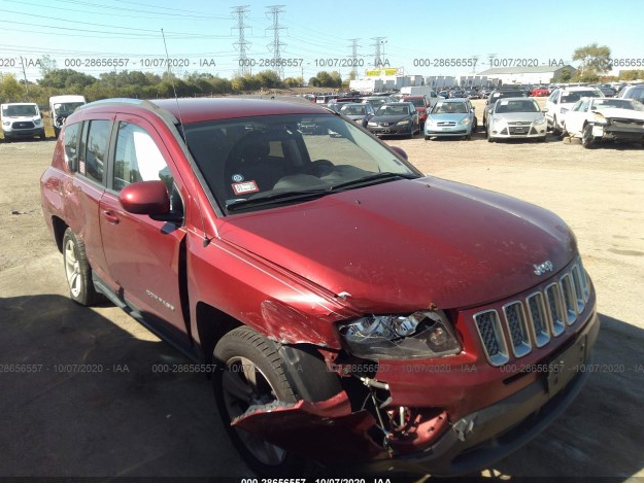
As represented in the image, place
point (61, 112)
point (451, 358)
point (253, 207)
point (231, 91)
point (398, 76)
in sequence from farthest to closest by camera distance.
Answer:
point (398, 76) > point (231, 91) > point (61, 112) > point (253, 207) > point (451, 358)

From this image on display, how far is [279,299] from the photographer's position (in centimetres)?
214

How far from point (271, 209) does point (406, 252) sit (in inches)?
34.2

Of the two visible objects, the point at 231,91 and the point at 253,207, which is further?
the point at 231,91

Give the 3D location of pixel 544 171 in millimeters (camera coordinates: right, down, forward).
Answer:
(5416, -1705, 11979)

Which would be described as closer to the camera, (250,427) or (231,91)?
(250,427)

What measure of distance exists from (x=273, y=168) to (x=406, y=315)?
151cm

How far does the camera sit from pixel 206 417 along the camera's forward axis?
313 cm

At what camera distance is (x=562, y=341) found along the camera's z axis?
2.27 metres

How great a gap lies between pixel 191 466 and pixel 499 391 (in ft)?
5.69

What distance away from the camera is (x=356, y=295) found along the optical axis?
199 cm

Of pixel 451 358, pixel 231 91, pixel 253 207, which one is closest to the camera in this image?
pixel 451 358

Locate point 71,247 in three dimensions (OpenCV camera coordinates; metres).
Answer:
(-2.40, 0.06, 4.70)

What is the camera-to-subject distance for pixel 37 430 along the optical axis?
3.06 metres

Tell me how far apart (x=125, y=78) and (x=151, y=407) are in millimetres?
46960

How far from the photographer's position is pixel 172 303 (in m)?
2.99

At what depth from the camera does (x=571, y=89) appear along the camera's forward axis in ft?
65.8

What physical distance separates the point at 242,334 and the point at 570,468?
187cm

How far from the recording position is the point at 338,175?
3309 millimetres

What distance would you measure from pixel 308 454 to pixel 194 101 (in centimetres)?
276

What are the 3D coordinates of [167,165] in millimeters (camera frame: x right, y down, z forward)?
(-943, -465, 2991)

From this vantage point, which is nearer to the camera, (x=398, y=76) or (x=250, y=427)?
(x=250, y=427)

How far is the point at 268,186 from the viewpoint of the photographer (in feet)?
9.78
